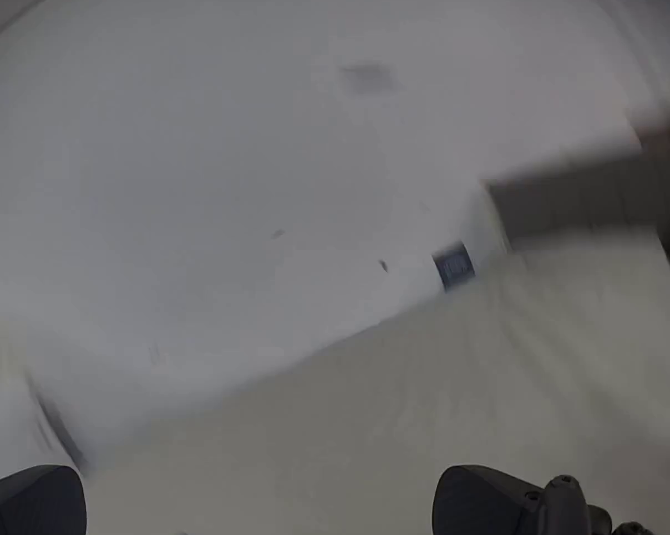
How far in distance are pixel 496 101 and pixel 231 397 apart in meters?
1.820

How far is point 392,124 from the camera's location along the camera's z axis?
1.283 m

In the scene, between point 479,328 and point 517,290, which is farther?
point 517,290

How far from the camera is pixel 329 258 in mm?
1220

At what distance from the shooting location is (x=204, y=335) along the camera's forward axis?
3.674 feet

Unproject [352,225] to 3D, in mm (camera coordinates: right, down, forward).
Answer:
(71, -163, 1241)

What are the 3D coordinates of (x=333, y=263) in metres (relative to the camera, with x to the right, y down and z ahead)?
(-0.004, -0.016, 1.223)

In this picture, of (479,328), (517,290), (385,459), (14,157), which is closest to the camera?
(385,459)

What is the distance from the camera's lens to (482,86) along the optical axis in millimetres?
1383

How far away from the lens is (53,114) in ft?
3.245

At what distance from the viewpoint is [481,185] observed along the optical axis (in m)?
1.359

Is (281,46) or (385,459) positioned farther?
(281,46)

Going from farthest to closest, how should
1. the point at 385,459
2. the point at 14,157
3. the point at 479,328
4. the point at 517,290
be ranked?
the point at 14,157 > the point at 517,290 > the point at 479,328 > the point at 385,459

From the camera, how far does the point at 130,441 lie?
817 mm

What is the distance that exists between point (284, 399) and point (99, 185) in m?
1.135

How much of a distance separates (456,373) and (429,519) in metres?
0.334

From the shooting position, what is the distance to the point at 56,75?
0.986 metres

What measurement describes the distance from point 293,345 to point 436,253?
704 mm

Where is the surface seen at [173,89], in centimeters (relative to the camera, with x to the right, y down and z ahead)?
(-62.4, -80.0, 111.0)

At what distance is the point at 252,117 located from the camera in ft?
3.851

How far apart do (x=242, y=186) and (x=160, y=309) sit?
580 millimetres

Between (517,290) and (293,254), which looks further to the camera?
(293,254)

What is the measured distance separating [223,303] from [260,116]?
0.770m
